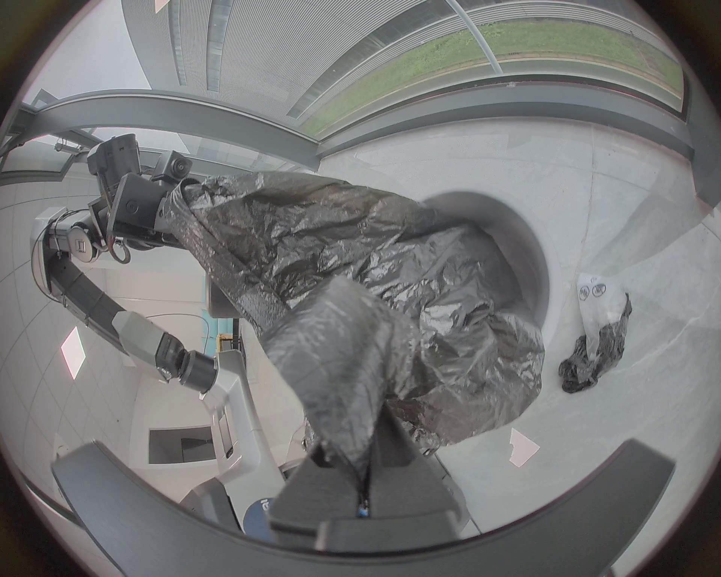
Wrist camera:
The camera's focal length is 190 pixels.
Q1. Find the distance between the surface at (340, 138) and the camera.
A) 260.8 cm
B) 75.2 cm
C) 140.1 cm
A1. B) 75.2 cm

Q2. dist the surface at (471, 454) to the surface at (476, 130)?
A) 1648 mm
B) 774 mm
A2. B) 774 mm

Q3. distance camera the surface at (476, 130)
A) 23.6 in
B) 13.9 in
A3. B) 13.9 in

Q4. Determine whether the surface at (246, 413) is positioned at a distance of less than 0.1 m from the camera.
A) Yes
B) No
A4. B) No

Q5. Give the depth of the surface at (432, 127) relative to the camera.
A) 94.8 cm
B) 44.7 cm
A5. B) 44.7 cm

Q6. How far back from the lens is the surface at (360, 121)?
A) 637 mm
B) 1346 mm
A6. A) 637 mm

